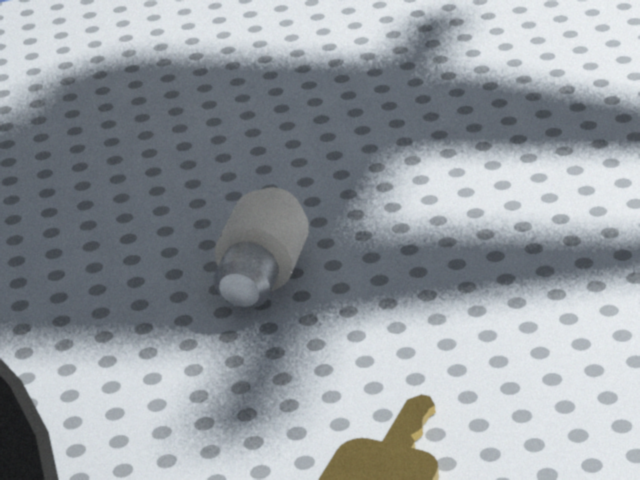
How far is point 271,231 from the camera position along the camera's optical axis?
503mm

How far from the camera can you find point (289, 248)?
0.506 m

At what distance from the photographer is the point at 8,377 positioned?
42.5 centimetres

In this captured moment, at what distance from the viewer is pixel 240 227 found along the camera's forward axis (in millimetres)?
504

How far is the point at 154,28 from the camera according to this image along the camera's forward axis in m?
0.651

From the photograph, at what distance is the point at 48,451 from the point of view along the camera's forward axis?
40.2cm

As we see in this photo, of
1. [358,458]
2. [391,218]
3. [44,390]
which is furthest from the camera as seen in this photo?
[391,218]

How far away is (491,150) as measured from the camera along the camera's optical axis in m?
0.562

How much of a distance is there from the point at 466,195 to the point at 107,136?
4.98 inches

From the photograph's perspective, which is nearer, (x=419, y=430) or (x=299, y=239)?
(x=419, y=430)

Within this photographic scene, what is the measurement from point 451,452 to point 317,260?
9.3 cm

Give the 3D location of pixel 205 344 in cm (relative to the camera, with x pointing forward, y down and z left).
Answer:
(50.0, 2.9, 3.2)

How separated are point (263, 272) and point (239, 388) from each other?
34 millimetres

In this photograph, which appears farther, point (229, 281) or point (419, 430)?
point (229, 281)

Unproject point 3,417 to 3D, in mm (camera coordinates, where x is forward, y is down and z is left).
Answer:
(424, 42, 74)

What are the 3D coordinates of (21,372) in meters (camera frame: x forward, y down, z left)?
(0.499, 0.037, 0.082)

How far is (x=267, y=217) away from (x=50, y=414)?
0.082 metres

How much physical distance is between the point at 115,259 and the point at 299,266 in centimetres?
5.6

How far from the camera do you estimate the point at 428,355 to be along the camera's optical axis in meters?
0.485

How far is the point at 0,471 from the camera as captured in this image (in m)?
0.421

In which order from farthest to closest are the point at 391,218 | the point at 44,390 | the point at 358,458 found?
the point at 391,218 → the point at 44,390 → the point at 358,458

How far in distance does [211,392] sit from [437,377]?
0.060 metres
